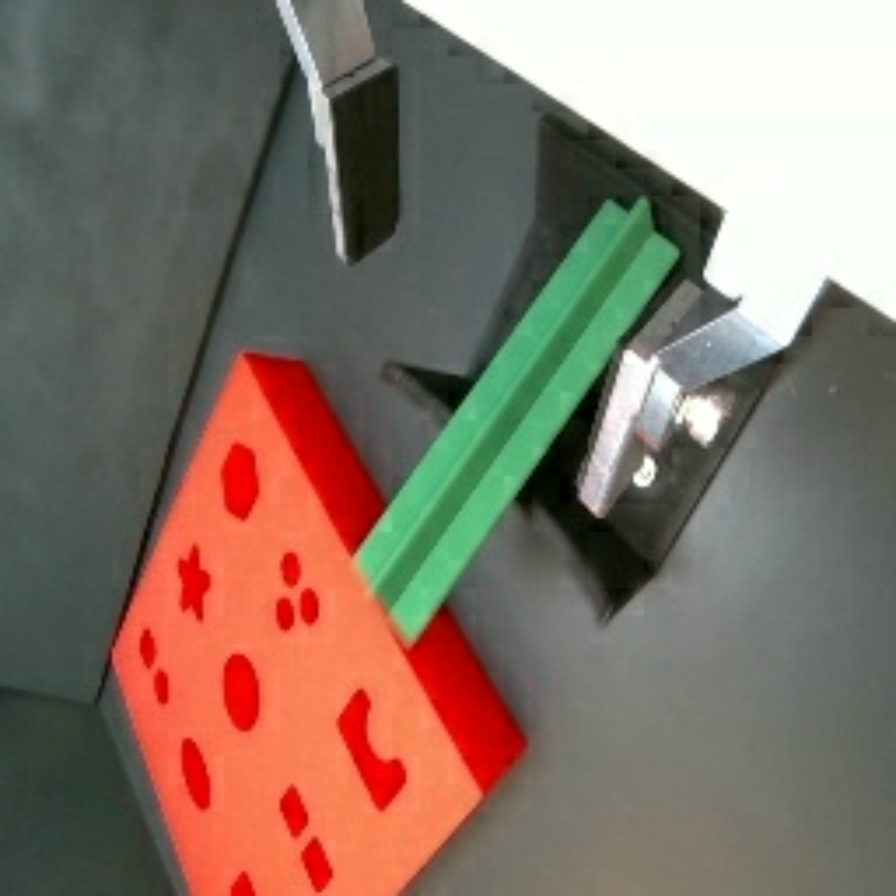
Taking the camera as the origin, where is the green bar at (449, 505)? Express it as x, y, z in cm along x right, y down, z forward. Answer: 0.4, 1.5, 20.0
